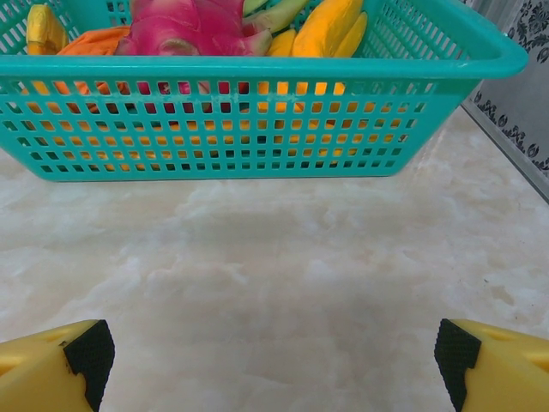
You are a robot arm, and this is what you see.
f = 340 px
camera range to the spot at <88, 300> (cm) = 18.7
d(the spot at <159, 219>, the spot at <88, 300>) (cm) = 6.7
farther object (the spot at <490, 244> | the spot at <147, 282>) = spot at <490, 244>
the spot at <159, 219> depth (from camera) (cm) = 23.0
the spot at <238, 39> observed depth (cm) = 24.9
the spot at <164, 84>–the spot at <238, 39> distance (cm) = 9.6
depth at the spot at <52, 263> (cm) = 20.2
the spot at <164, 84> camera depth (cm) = 18.0
